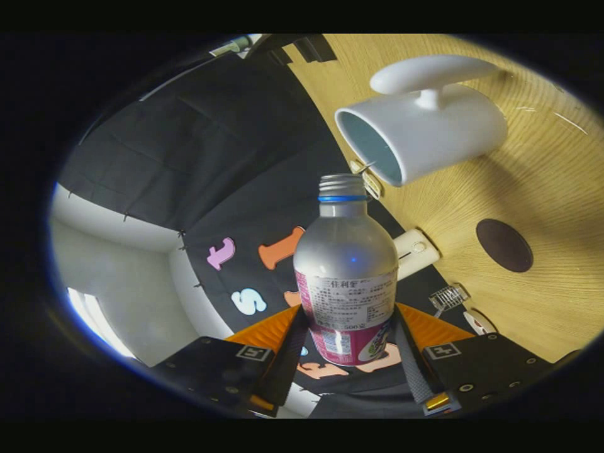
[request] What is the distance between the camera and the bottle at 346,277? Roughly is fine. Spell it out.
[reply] Ninety-four millimetres
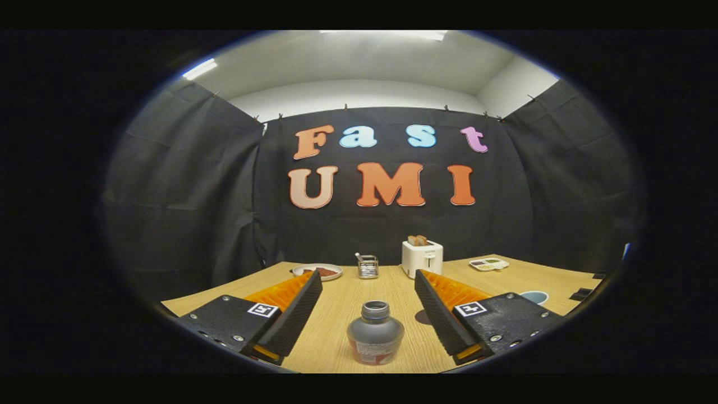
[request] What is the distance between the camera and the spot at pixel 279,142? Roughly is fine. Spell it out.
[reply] Nine hundred twenty millimetres
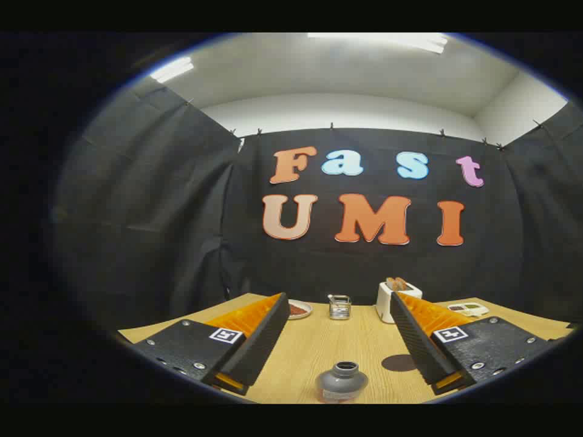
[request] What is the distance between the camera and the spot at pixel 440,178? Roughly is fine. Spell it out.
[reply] Seven hundred eleven millimetres
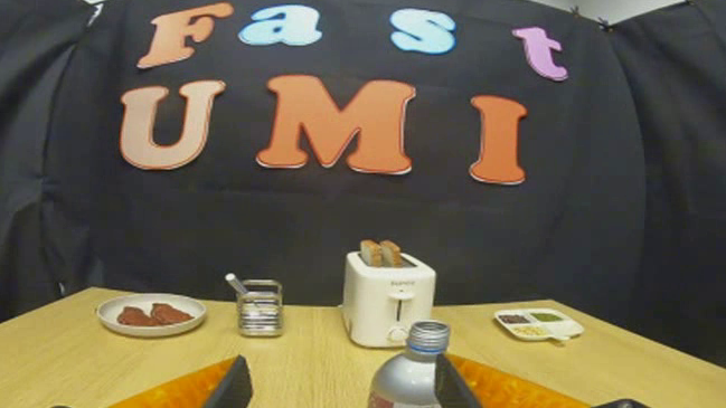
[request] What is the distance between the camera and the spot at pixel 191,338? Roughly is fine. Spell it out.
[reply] Five hundred two millimetres
